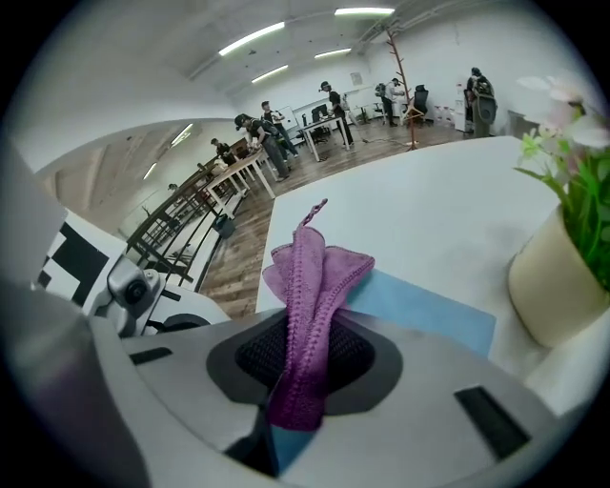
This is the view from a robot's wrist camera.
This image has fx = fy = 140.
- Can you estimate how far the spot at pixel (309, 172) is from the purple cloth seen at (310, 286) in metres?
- Approximately 2.997 meters.
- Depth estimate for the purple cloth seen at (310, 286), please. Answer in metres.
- Approximately 0.096 meters.
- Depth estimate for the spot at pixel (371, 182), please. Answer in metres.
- Approximately 0.258 meters.
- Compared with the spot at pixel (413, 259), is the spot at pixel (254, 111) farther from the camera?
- Yes.
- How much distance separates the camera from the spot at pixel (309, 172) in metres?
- Approximately 2.750 meters.
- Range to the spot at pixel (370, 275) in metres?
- Approximately 0.132 meters.
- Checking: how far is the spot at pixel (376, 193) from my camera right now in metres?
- Approximately 0.230 meters.
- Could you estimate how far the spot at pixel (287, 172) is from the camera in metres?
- Approximately 2.932 meters.
